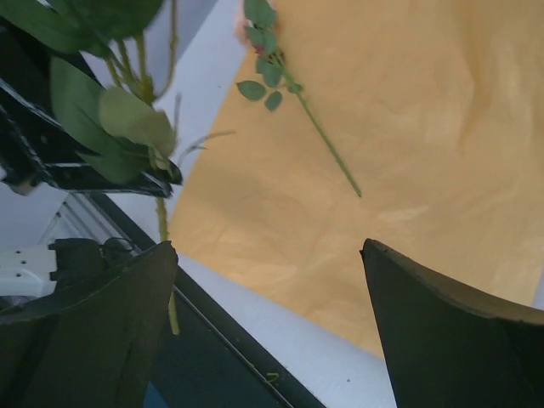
Q: Can you tell how much farther the camera is from the spot at pixel (251, 70) than from the spot at pixel (363, 19) in millimetres? Format: JSON
A: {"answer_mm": 88}
Q: dist the spot at pixel (162, 151) to the spot at pixel (496, 357) in millimetres? Format: JSON
A: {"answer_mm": 188}
Q: Does the spot at pixel (179, 133) appear closer to the camera than the spot at pixel (496, 357) in this picture? Format: JSON
A: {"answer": false}
